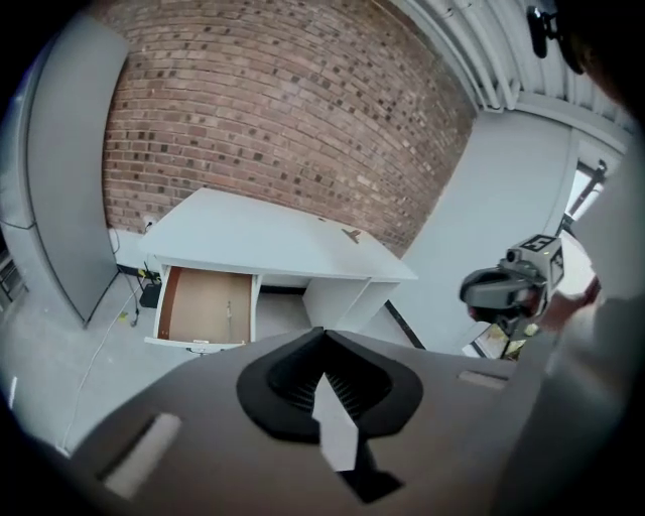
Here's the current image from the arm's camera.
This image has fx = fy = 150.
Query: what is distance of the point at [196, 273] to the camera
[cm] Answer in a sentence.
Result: Its depth is about 48.8cm.
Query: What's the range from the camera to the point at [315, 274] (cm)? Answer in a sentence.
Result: Its depth is about 48.8cm.
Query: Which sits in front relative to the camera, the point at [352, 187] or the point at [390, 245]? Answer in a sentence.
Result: The point at [352, 187] is closest.
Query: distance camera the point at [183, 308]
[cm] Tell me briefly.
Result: 40.8cm.
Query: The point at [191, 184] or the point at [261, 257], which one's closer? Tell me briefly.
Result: The point at [261, 257].
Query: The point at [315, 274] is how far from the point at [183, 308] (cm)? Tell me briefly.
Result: About 48.3cm, straight-line.
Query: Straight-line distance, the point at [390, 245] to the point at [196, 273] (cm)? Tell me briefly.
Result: About 161.3cm apart.
